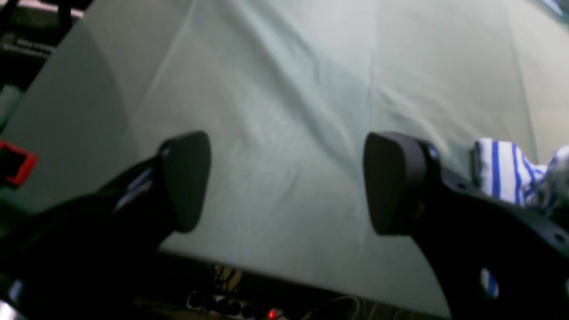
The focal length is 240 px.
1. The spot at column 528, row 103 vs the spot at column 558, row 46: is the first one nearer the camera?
yes
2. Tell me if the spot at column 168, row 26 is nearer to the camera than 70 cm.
yes
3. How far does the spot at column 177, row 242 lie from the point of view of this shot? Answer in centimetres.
approx. 20.9 cm
